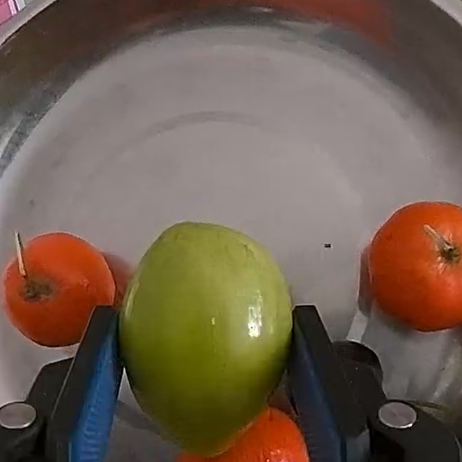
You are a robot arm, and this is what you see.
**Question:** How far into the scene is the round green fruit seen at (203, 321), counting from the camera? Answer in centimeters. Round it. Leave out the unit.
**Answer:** 10

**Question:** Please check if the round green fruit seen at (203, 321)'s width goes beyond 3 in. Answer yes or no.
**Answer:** no

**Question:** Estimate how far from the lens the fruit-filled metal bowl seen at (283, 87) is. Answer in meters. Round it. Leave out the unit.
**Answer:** 0.18

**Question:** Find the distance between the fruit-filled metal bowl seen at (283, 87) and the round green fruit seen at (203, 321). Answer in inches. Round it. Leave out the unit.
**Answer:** 4

